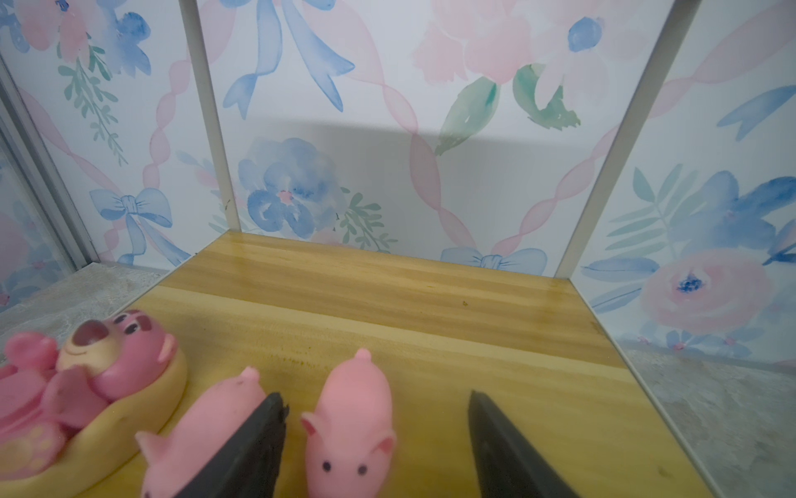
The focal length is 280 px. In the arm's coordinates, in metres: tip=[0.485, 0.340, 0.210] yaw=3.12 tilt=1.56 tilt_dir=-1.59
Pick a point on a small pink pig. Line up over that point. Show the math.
Small pink pig: pixel (351, 427)
Spot straight below the gripper: (381, 421)
Error right in the image ≈ -0.011 m
Error up in the image ≈ -0.003 m
Image right, in the arm's axes = (cos(yaw), sin(yaw)) = (cos(3.12), sin(3.12)) = (-1.000, 0.022)
Image up, in the arm's axes = (-sin(yaw), cos(yaw)) = (-0.022, -1.000)
Move = error right × image right + error up × image up = -0.011 × (-1.000, 0.022) + (-0.003) × (-0.022, -1.000) = (0.011, 0.003) m
Goal = tip + move = (0.485, 0.340) + (0.011, 0.003) = (0.496, 0.343) m
Length of the move = √(0.011² + 0.003²) = 0.011 m
Lined up before moving (within 0.02 m)? 0.011 < 0.02, so yes
